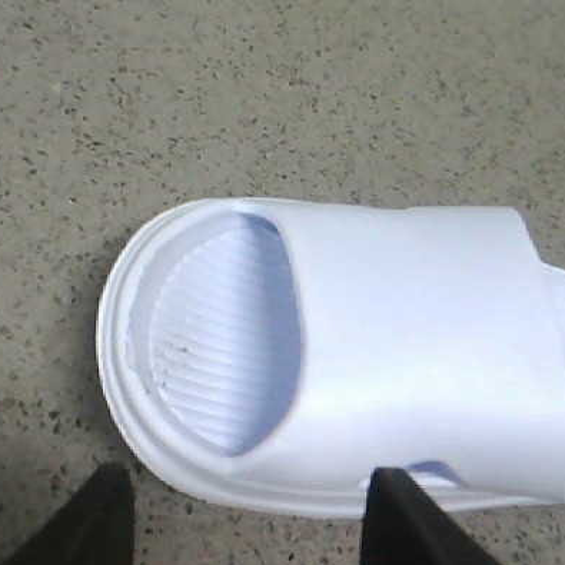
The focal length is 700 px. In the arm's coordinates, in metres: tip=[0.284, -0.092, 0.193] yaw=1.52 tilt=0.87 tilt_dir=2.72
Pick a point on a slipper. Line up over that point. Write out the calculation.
Slipper: at (291, 346)
Going straight down, the gripper lands at: (119, 558)
Gap right in the picture ~ 0.031 m
Gap up in the picture ~ 0.053 m
Picture right, in the arm's axes = (cos(yaw), sin(yaw)) = (cos(1.52), sin(1.52)) = (0.051, 0.999)
Picture up, in the arm's axes = (-sin(yaw), cos(yaw)) = (-0.999, 0.051)
Move = gap right * picture right + gap up * picture up = 0.031 * (0.051, 0.999) + 0.053 * (-0.999, 0.051) = (-0.051, 0.034) m
New position = tip + move = (0.284, -0.092) + (-0.051, 0.034) = (0.233, -0.058) m
Length of the move = sqrt((-0.051)**2 + 0.034**2) = 0.061 m
Lined up already (within 0.02 m)? 0.061 >= 0.02, so no
